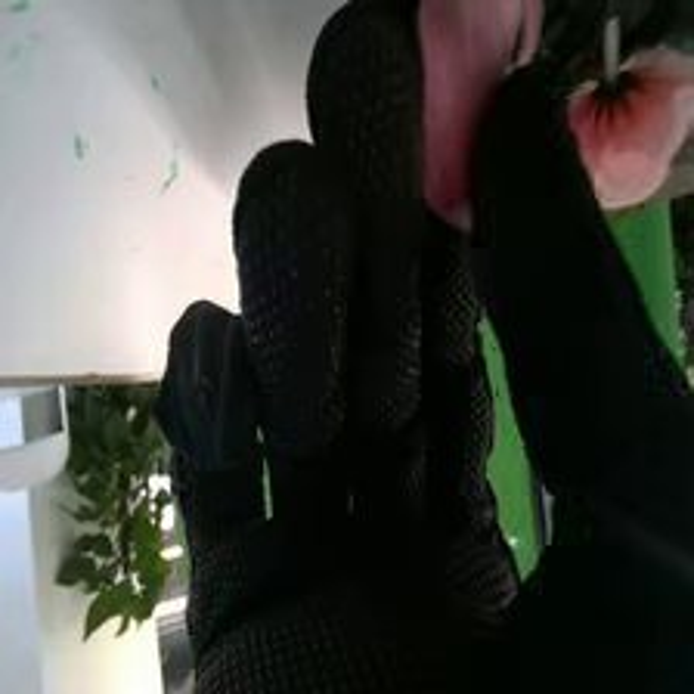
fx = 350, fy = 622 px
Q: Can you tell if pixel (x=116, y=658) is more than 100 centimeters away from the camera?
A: yes
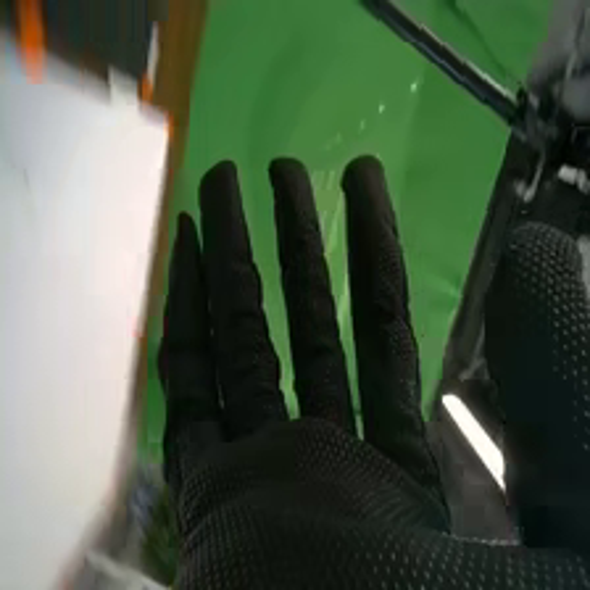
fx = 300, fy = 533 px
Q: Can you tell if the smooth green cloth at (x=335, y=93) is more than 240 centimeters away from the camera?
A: no
